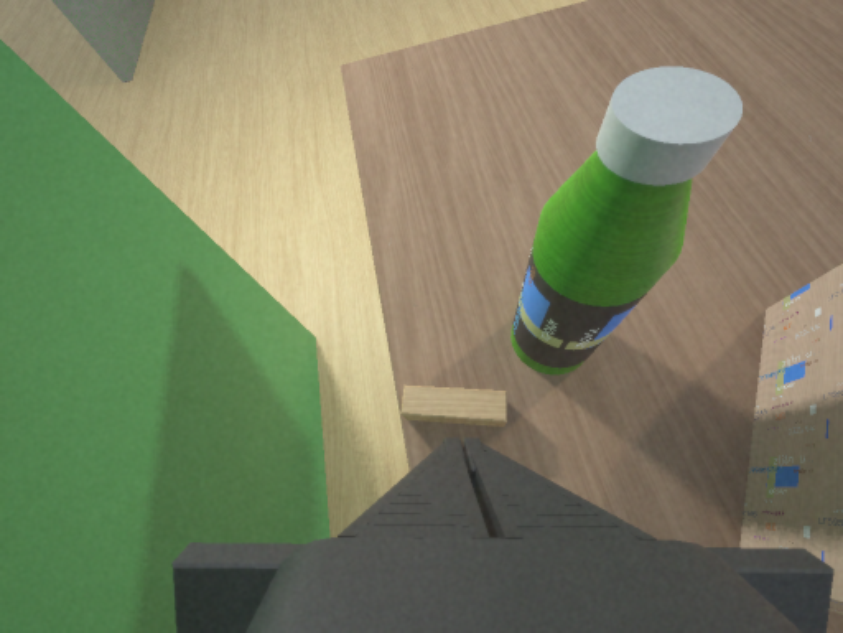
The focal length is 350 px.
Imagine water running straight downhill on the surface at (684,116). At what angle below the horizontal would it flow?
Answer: 0°
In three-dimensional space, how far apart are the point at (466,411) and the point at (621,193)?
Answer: 14 cm
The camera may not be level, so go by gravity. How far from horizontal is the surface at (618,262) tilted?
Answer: 69°
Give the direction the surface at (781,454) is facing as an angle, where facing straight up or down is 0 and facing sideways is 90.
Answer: 90°
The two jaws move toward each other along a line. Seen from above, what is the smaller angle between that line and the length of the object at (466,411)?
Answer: 5°
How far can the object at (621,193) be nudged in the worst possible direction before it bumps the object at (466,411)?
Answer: 3 cm
